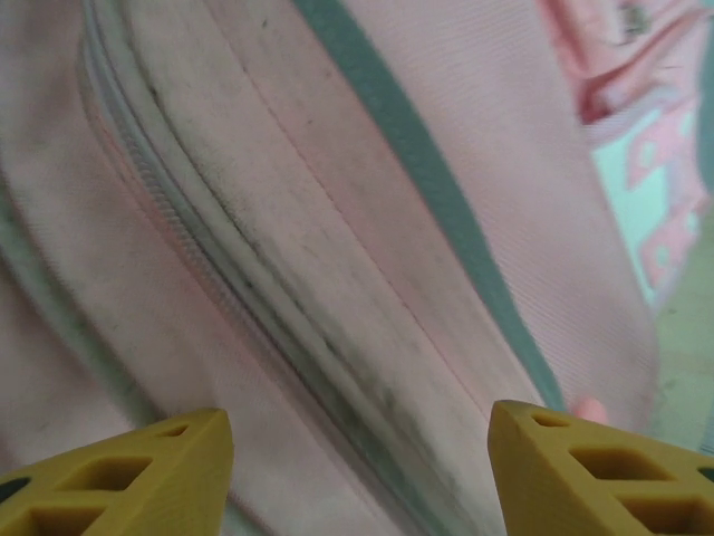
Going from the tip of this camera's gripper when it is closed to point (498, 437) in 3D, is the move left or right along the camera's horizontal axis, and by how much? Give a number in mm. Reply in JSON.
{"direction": "right", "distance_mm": 28}

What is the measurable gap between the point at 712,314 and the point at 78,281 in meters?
0.709

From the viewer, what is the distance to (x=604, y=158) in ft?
0.628

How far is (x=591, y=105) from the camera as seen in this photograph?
0.192m

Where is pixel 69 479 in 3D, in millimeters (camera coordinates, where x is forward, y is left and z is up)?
(66, 43, -32)

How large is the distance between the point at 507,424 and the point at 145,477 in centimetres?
6.4

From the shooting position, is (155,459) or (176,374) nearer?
(155,459)

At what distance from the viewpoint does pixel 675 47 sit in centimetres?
21.9

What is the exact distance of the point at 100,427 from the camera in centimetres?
9.0

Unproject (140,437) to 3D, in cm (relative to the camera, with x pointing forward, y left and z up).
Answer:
(7.8, 3.8, -3.0)

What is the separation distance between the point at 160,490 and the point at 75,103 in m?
0.071

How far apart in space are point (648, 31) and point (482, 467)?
21.4 centimetres

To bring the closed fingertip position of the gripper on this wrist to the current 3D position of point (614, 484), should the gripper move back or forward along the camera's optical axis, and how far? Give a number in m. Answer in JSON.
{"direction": "back", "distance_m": 0.033}

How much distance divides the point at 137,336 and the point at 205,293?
1.6cm

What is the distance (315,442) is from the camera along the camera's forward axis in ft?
0.344

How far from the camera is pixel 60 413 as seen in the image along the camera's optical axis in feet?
0.288

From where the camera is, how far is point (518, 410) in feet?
0.278

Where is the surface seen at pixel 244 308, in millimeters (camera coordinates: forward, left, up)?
(93, 23, -9)

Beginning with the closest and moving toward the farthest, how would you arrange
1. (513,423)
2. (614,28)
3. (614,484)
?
1. (614,484)
2. (513,423)
3. (614,28)

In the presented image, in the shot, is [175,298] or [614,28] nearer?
[175,298]

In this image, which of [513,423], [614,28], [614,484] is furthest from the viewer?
[614,28]

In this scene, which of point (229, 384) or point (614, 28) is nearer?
point (229, 384)

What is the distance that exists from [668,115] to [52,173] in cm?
26.6

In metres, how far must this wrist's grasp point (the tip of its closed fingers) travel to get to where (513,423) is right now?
0.031

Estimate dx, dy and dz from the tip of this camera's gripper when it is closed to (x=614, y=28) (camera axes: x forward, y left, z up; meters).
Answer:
(0.097, -0.112, 0.139)

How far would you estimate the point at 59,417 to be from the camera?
8.8 cm

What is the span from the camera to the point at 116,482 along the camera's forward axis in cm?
7.4
